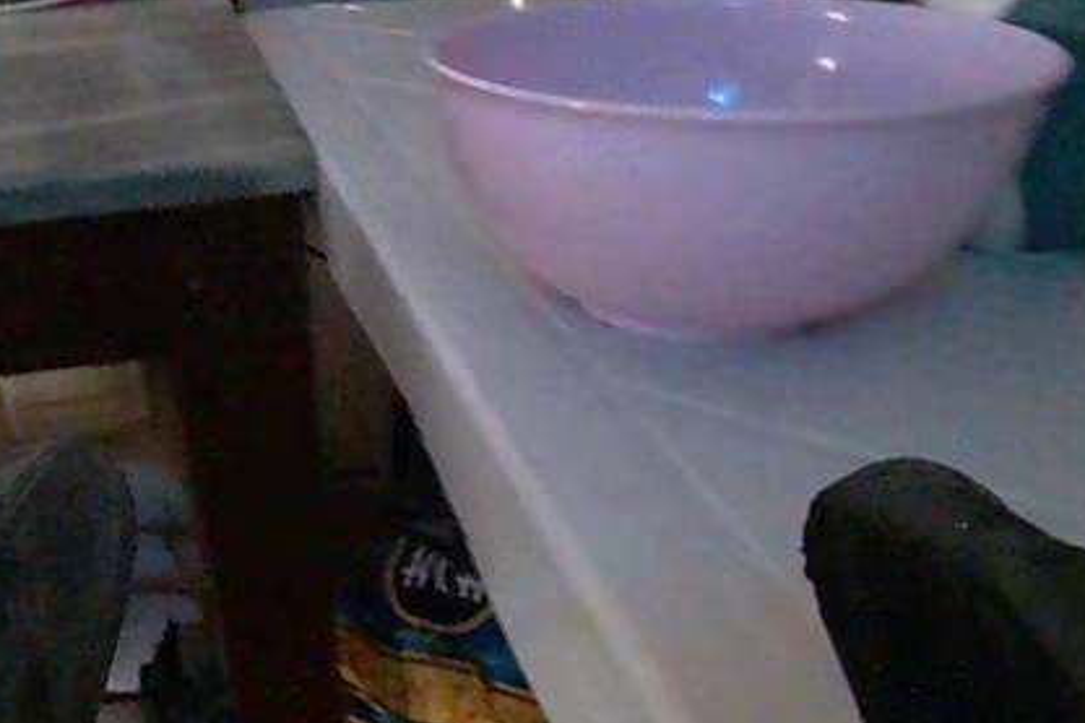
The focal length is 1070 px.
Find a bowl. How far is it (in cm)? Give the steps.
Pixel: (711, 165)
Endpoints: (459, 165), (1018, 165)
Size in the image = 1018 − 459 = 559 px
Physical size ≈ 11.1 cm
Distance from the camera = focal length × physical size ÷ size in the image = 1070 × 11.1 ÷ 559 = 21.2 cm
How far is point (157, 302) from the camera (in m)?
0.43
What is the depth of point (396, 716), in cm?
83.8
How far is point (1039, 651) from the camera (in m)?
0.07
